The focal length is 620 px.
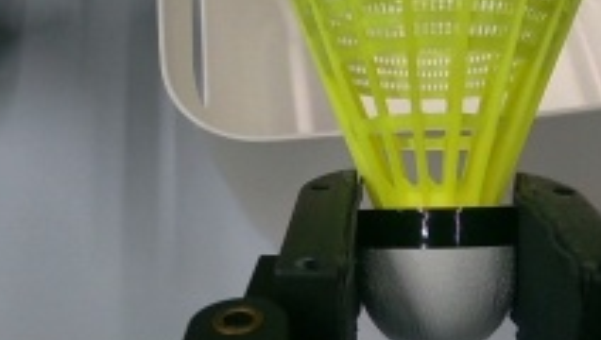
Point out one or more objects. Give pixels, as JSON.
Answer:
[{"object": "yellow plastic shuttlecock", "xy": [435, 18]}]

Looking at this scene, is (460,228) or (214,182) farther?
(214,182)

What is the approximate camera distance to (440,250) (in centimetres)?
8.7

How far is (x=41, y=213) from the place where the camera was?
36.5 cm

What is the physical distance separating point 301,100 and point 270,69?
0.090ft

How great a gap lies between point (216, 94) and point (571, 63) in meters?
0.22

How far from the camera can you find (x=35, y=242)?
358 millimetres

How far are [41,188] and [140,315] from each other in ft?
0.33

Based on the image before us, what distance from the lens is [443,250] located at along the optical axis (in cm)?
8.7

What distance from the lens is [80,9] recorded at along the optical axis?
423 mm

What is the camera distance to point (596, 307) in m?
0.07

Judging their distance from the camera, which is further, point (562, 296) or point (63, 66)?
point (63, 66)

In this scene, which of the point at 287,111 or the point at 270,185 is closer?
the point at 270,185

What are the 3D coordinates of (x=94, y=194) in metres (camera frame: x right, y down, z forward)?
(-0.116, 0.014, 0.367)

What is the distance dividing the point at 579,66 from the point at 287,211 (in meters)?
0.22

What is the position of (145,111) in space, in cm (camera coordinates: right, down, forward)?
(-9.2, -3.5, 38.7)

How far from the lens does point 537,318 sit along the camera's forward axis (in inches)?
3.22

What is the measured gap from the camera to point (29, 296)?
34.5 cm
